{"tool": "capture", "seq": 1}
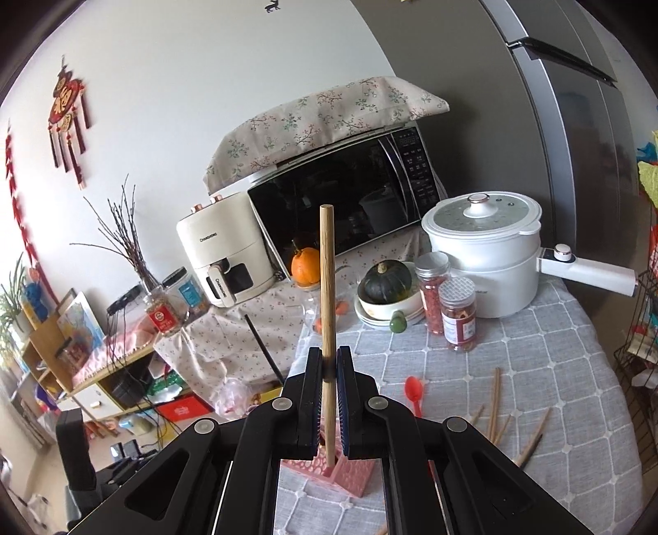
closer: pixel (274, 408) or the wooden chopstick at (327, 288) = pixel (274, 408)
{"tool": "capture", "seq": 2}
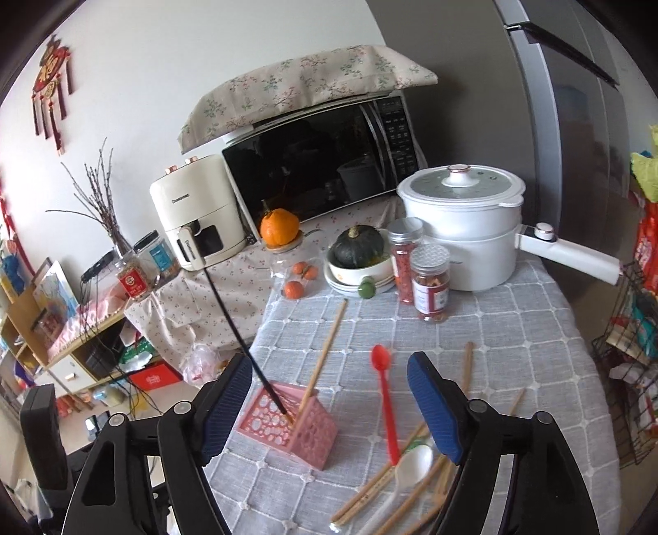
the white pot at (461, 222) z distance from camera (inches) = 12.6
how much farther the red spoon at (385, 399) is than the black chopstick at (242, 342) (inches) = 1.8
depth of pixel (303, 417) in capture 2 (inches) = 8.8
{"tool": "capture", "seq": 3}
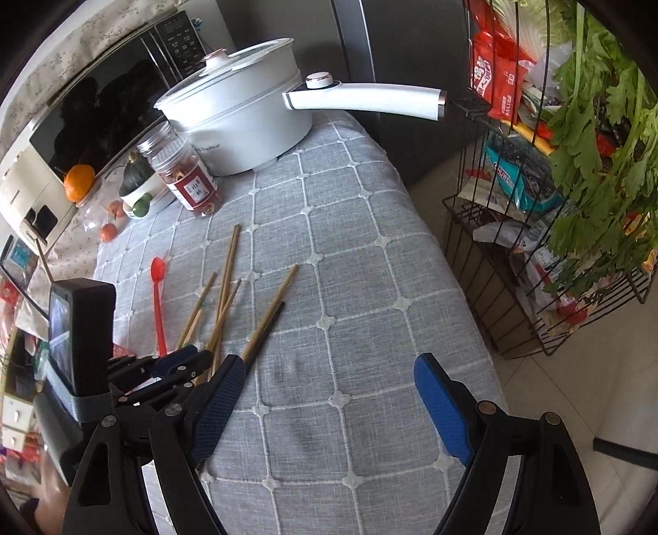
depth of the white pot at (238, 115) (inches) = 9.9
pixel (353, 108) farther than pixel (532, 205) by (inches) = 2.3
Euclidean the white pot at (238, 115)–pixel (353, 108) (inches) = 5.8
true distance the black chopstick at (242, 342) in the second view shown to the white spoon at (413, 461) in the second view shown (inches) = 9.2
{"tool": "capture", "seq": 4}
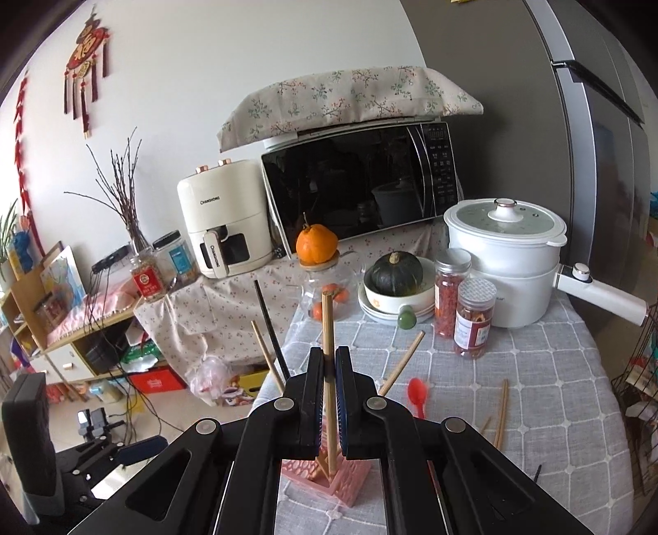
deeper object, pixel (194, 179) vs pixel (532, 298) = pixel (194, 179)
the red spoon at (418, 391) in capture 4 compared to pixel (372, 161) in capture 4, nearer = red spoon at (418, 391) in capture 4
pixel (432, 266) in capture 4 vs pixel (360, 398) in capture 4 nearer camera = pixel (360, 398) in capture 4
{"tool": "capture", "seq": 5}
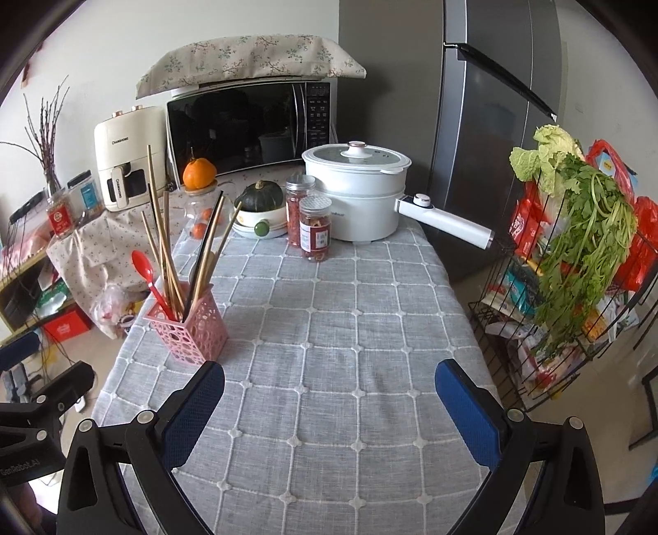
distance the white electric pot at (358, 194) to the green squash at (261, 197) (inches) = 8.3
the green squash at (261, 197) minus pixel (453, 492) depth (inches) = 12.7
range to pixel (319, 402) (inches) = 11.2
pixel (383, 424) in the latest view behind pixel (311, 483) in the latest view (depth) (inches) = 2.1
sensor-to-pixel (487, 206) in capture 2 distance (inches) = 11.3
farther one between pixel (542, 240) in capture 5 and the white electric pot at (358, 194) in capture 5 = white electric pot at (358, 194) in capture 5
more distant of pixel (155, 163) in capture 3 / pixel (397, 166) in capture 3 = pixel (397, 166) in capture 3
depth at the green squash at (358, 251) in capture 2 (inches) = 18.0
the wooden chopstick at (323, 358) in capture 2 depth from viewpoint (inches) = 15.4
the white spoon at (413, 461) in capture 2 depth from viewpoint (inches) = 8.9
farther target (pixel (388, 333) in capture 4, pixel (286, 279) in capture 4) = pixel (286, 279) in capture 4
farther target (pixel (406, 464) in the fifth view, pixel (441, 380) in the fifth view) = pixel (406, 464) in the fifth view
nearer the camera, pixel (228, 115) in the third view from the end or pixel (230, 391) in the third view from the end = pixel (230, 391) in the third view from the end
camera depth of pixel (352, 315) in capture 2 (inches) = 18.1
